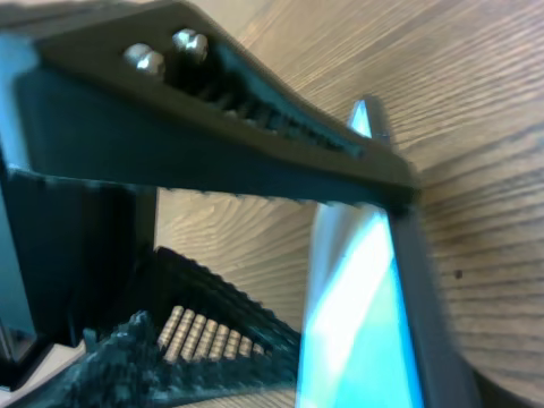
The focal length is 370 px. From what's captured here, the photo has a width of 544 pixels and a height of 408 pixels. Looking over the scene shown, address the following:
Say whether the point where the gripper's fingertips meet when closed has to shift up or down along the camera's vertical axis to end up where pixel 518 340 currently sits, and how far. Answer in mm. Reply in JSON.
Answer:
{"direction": "down", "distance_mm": 21}

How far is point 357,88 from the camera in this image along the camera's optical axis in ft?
0.891

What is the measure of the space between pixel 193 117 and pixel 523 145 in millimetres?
166

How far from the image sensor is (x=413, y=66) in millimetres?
232

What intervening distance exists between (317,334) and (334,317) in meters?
0.018

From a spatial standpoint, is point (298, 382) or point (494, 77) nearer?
point (298, 382)

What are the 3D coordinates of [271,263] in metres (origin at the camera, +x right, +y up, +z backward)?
(0.000, -0.049, -0.302)

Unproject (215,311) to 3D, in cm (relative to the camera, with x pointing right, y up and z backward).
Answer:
(-2.2, -4.1, -14.2)

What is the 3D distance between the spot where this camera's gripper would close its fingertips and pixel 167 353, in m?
0.048

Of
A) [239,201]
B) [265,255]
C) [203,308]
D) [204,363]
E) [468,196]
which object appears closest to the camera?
[204,363]

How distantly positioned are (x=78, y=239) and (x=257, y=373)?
0.071 meters

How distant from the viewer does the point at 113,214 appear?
0.401 feet

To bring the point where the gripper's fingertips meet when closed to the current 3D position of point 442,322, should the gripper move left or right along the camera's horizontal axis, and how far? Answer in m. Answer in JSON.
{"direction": "right", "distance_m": 0.027}

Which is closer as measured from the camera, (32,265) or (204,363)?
(32,265)

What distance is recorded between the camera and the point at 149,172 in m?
0.064

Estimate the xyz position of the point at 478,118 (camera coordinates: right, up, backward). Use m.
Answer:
(0.107, 0.044, -0.187)

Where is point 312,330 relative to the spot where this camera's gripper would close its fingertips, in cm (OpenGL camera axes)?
(1.2, -0.8, -2.7)

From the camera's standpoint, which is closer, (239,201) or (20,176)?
(20,176)

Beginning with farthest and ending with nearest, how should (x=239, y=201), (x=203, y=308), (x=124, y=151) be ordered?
(x=239, y=201) > (x=203, y=308) > (x=124, y=151)

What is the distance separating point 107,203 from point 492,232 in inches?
6.38

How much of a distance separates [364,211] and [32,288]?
0.079 m

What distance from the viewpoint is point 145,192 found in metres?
0.129

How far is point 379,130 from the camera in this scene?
11.6cm

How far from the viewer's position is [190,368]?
0.388 feet

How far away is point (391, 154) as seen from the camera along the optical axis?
0.284 ft

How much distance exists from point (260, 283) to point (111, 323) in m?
0.188

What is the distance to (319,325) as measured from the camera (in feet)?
0.377
